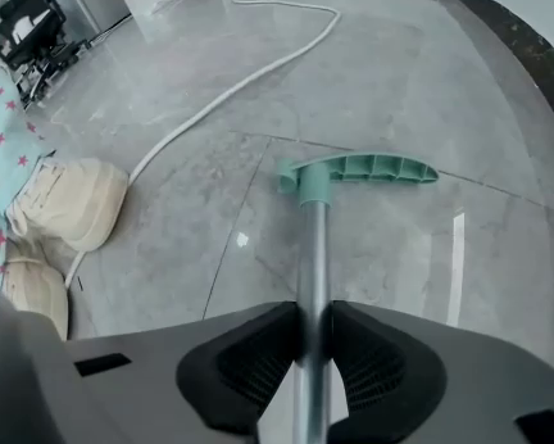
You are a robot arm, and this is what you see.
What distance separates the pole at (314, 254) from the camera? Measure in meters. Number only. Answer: 0.11
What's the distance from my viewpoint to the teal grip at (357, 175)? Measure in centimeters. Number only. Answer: 13
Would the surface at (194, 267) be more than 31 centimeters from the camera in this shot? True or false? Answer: False
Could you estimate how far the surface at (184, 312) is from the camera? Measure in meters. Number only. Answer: 0.14
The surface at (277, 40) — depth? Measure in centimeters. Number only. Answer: 24
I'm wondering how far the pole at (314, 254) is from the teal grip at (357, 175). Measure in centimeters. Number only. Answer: 7
